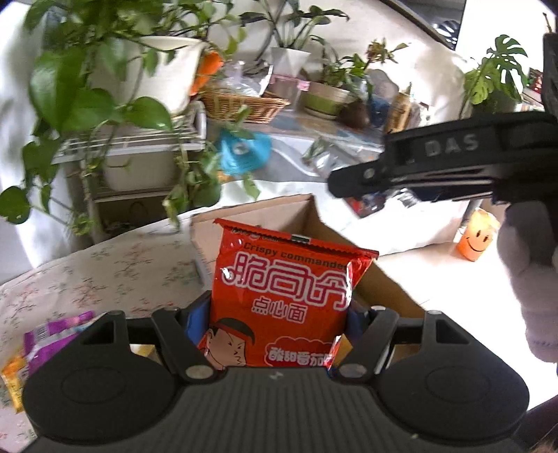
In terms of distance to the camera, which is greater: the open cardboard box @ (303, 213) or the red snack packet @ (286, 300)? The open cardboard box
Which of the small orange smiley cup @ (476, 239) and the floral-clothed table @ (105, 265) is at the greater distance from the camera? The small orange smiley cup
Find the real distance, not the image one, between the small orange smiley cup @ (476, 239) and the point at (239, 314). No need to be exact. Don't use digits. Fifty-two inches
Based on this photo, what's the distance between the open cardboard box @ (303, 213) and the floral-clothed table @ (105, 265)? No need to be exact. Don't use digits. Twelve inches
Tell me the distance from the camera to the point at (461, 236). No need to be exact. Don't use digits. Forty-four inches
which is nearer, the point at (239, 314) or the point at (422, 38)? The point at (239, 314)
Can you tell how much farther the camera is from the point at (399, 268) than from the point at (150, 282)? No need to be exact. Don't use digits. Twenty-three inches
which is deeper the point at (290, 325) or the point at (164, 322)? The point at (290, 325)
